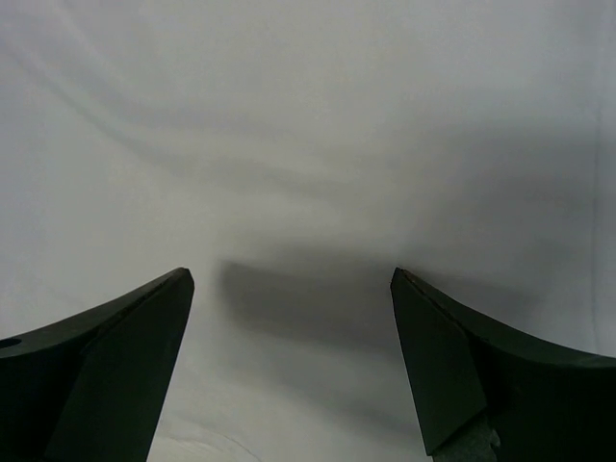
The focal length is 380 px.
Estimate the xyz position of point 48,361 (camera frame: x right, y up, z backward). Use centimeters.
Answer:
(-4.7, -2.3, -6.7)

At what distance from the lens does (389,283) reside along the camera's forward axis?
151 mm

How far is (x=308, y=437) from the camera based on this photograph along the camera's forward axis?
0.624 feet

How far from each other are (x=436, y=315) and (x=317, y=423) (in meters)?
0.114

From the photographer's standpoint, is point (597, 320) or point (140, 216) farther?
point (140, 216)

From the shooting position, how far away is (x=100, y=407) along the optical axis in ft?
0.278

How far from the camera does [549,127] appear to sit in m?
0.117

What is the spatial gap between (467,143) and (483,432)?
0.090 metres

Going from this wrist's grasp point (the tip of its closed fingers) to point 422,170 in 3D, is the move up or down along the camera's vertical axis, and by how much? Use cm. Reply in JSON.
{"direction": "up", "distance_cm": 4.0}

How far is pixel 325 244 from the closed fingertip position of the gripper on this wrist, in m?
0.020

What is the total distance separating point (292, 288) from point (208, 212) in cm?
5.2

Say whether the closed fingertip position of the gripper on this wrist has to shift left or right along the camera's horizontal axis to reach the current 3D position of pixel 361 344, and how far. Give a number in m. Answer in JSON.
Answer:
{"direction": "right", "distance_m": 0.029}

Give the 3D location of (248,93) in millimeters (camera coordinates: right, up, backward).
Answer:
(-24, 57, -151)

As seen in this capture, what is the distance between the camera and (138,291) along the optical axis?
0.377ft

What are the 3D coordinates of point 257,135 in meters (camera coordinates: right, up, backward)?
(-0.021, 0.042, -0.154)

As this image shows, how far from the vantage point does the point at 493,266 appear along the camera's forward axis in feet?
0.442

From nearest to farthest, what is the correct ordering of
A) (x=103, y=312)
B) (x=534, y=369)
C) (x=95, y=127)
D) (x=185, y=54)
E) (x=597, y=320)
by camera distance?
(x=534, y=369), (x=103, y=312), (x=597, y=320), (x=185, y=54), (x=95, y=127)

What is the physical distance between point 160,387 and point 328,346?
7.7 centimetres

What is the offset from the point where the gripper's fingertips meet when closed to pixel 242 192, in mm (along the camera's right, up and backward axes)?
(-23, 36, -15)

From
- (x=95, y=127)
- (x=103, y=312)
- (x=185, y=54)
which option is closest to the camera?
(x=103, y=312)

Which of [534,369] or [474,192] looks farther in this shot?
[474,192]

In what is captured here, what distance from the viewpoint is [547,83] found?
0.375ft

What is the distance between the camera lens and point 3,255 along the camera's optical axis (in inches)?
9.70

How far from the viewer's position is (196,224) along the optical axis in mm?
178

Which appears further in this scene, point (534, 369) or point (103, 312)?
point (103, 312)

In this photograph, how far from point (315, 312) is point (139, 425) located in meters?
0.083

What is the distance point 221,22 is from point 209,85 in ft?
0.079
